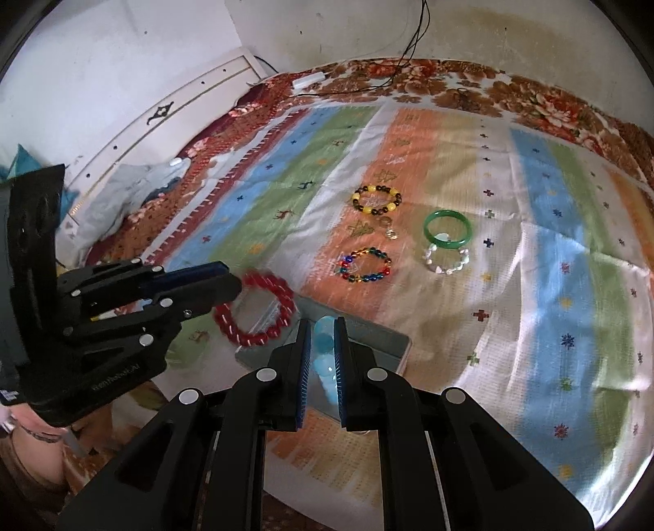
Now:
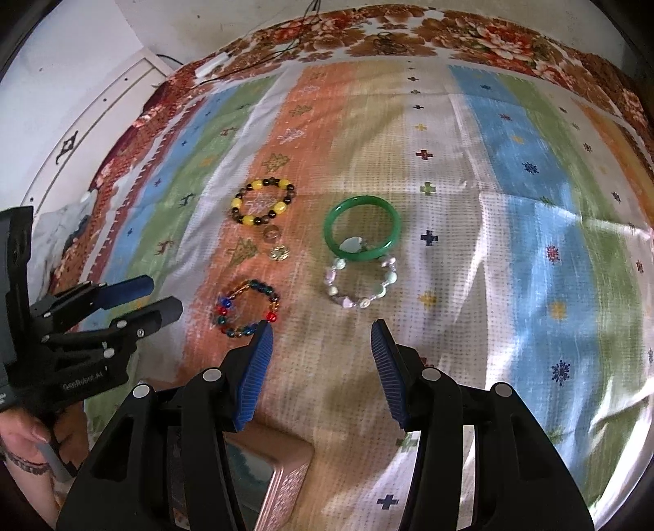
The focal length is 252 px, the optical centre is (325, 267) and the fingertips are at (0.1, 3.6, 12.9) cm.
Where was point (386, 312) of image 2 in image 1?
[461, 280]
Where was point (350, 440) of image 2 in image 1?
[435, 356]
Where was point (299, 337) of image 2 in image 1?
[404, 287]
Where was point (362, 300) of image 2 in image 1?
[448, 269]
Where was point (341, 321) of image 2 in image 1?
[432, 281]
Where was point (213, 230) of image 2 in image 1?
[335, 211]
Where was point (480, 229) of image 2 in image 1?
[519, 243]
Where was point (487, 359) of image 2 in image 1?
[520, 319]
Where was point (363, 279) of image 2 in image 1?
[447, 259]
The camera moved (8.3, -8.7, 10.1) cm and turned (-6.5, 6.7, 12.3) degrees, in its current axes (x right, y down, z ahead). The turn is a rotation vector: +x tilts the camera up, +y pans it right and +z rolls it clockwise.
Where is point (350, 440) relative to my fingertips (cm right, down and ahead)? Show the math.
In image 1: (435, 356)
Lens distortion: too large to triangulate
Depth by eye ≈ 15.7 cm
Right of the camera ≈ 1.9 cm
Down from the camera ≈ 13.0 cm
Offset = (right, down, depth) - fingertips = (1.9, 13.0, 15.7) - (0.1, 3.6, 12.9) = (1.8, 9.4, 2.8) cm
Would closing now pinch that exact spot? no
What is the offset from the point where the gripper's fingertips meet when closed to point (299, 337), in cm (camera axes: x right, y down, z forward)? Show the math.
In image 1: (404, 287)
Lens distortion: small
Corrected for the turn = (404, 287) rotated by (6.5, -6.7, -12.3) degrees = (372, 245)
Disparity in y = 245 - 337 = -92 px
Pixels from centre = 245 - 267 = -22 px
Depth = (focal length * move down - pixels from centre * move ahead) / disparity = (252 * (-8.7) - (-22) * 10.1) / (-92) = (-2192.4 - (-222.2)) / (-92) = -1970.2 / (-92) = 21.4 cm
Right of the camera ≈ -2.3 cm
Down from the camera ≈ 6.1 cm
Offset = (right, down, depth) - fingertips = (-2.3, 6.1, 21.4) - (0.1, 3.6, 12.9) = (-2.4, 2.5, 8.5) cm
Would closing now pinch that exact spot? no
